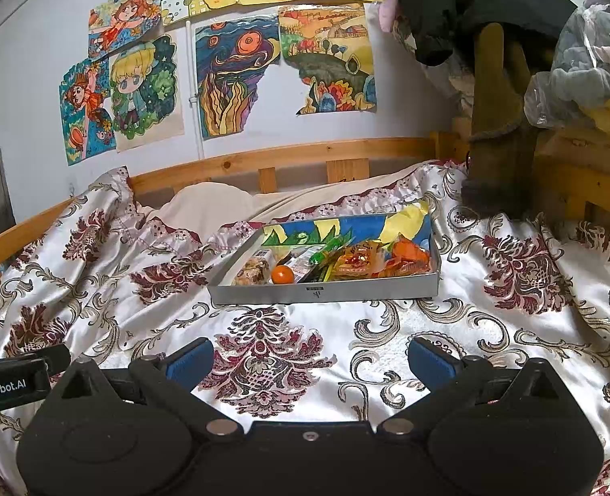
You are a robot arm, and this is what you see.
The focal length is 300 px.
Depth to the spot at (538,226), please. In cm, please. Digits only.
39.1
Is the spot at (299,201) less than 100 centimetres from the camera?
yes
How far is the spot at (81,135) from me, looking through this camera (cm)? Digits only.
79.1
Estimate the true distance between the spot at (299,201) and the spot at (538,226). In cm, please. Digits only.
54.0
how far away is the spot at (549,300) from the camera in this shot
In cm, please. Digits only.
28.5
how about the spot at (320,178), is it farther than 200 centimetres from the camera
no
